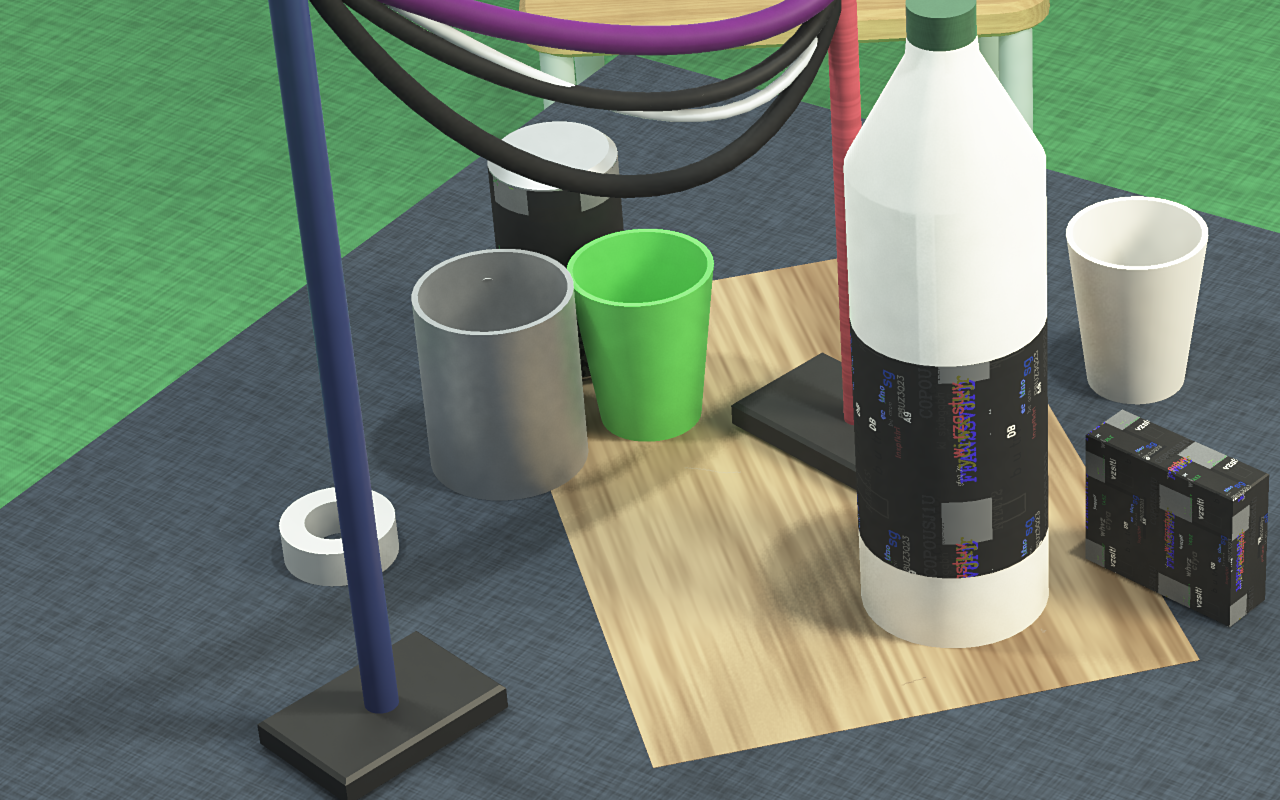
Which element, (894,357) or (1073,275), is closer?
(894,357)

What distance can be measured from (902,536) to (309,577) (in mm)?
296

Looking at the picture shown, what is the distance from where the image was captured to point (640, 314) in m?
1.80

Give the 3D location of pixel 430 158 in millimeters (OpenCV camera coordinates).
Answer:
(-215, -248, 3798)

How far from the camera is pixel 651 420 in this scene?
1848mm

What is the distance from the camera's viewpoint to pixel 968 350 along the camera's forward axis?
5.282 feet

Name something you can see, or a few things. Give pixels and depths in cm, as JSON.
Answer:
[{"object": "mug", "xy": [501, 373], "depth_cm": 178.1}]

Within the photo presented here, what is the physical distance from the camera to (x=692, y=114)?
1.66 meters

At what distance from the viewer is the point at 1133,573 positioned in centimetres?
172.9

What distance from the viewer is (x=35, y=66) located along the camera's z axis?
158.46 inches

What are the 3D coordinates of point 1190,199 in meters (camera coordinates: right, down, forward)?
(0.541, -0.197, 3.631)

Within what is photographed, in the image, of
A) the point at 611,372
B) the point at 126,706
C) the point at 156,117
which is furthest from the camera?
the point at 156,117

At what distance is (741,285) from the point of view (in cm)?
197.5

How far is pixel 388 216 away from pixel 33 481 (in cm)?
52.9

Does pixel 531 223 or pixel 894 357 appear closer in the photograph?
pixel 894 357

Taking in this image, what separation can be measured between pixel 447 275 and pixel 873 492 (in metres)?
0.27

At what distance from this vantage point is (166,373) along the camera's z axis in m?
3.49

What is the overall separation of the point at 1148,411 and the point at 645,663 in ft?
1.03
